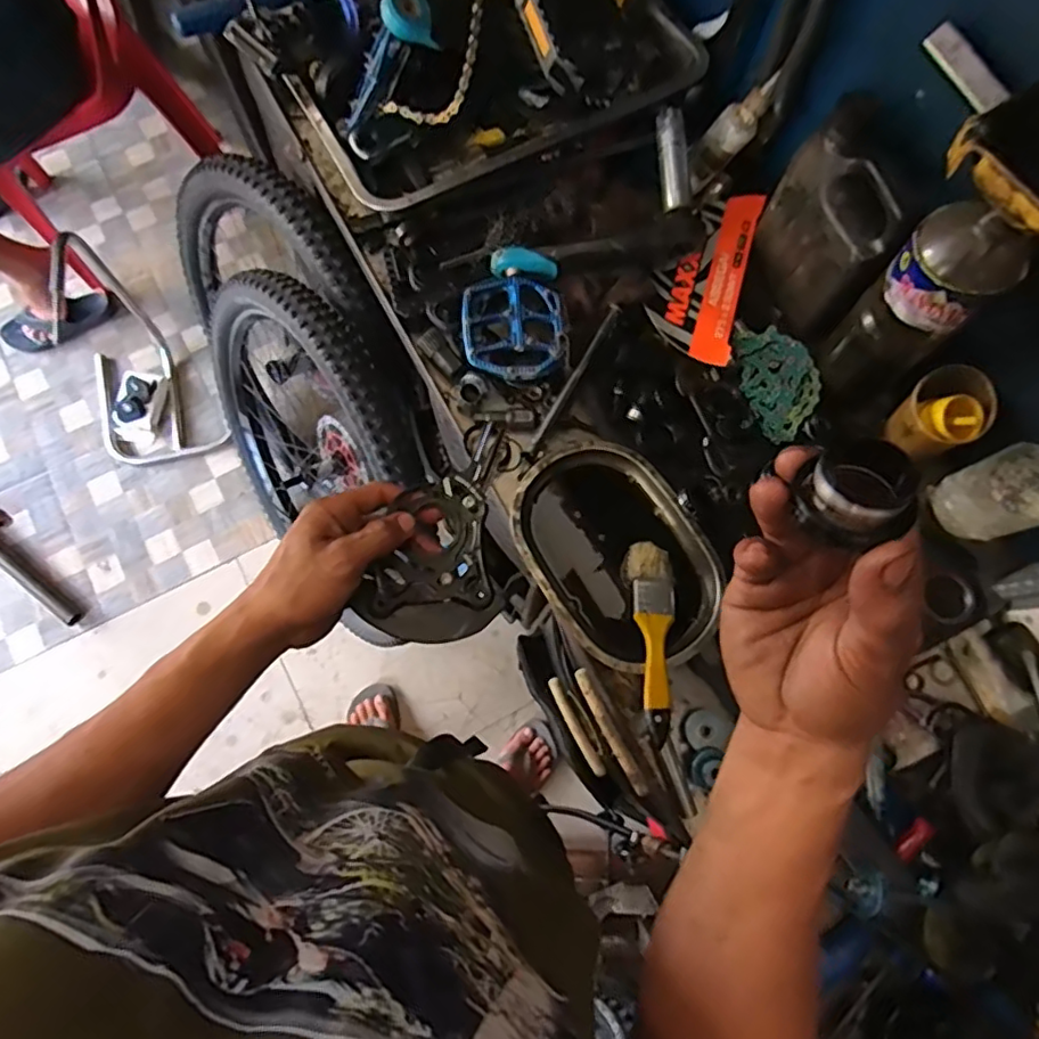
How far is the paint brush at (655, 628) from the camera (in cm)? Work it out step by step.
Edges: (632, 544), (664, 745)
Real size across the view ≈ 17.9 cm
Size in pixels = √((664 − 632)² + (745 − 544)²) = 204 px
Focal length ≈ 640 px
Distance from the camera = focal length × real size / size in pixels = 640 × 17.9 / 204 = 56.2 cm
